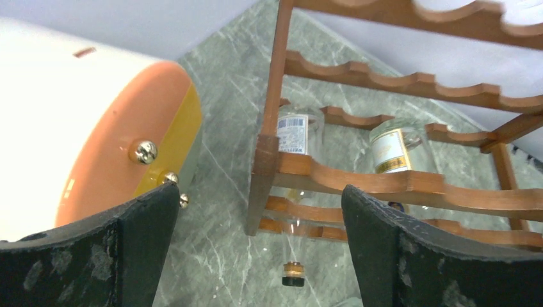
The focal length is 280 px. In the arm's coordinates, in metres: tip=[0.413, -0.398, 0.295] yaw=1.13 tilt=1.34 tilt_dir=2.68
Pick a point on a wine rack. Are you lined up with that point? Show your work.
Wine rack: at (384, 183)
Going straight down, the gripper lands at: (248, 252)
Error right in the image ≈ 0.091 m
Error up in the image ≈ 0.020 m
Image right, in the arm's axes = (cos(yaw), sin(yaw)) = (cos(1.13), sin(1.13)) = (0.427, 0.904)
Image up, in the arm's axes = (-sin(yaw), cos(yaw)) = (-0.904, 0.427)
Move = error right × image right + error up × image up = 0.091 × (0.427, 0.904) + 0.020 × (-0.904, 0.427) = (0.021, 0.091) m
Target = tip + move = (0.413, -0.398) + (0.021, 0.091) = (0.434, -0.307) m
Distance to move = √(0.021² + 0.091²) = 0.093 m
Lined up (within 0.02 m)? 0.093 ≥ 0.02, so no
